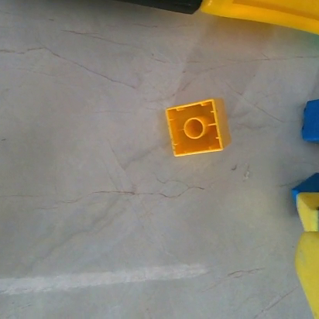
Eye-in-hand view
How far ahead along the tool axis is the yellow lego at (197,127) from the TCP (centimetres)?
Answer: Something like 10.7 centimetres.
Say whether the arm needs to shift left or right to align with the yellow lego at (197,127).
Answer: For the yellow lego at (197,127), it's right.
